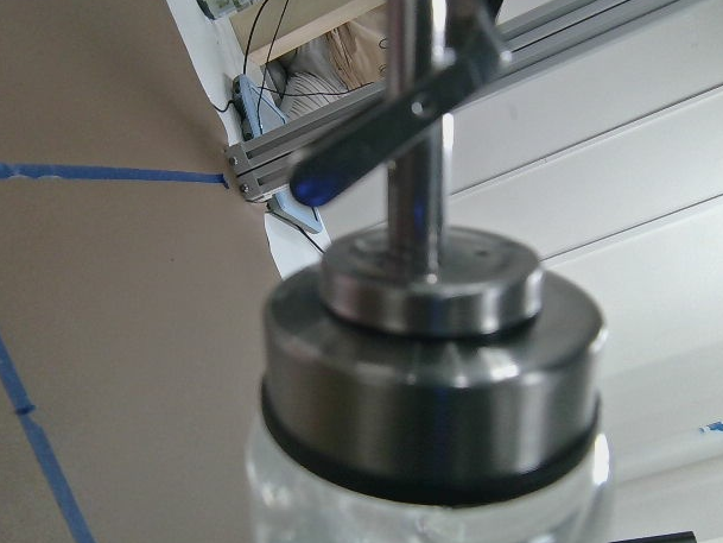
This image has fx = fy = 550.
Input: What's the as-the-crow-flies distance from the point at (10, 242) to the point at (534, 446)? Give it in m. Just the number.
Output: 0.284
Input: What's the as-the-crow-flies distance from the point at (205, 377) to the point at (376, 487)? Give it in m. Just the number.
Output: 0.295
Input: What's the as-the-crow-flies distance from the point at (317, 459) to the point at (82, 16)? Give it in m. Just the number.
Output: 0.443
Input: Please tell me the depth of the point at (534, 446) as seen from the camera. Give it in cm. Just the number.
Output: 17.7
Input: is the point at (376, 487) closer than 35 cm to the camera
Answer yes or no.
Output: yes
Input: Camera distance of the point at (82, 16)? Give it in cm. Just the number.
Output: 45.0
